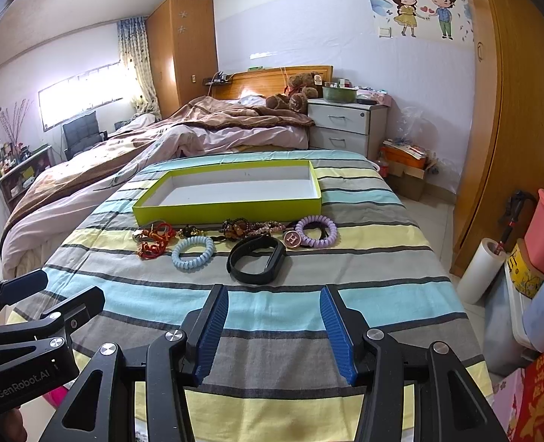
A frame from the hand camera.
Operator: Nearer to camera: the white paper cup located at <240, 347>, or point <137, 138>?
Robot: I can't spot any white paper cup.
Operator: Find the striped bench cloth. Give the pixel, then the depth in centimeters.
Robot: <274, 303>, 20 centimetres
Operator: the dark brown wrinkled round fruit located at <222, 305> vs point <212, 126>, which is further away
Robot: I can't answer that: there isn't a dark brown wrinkled round fruit in the photo.
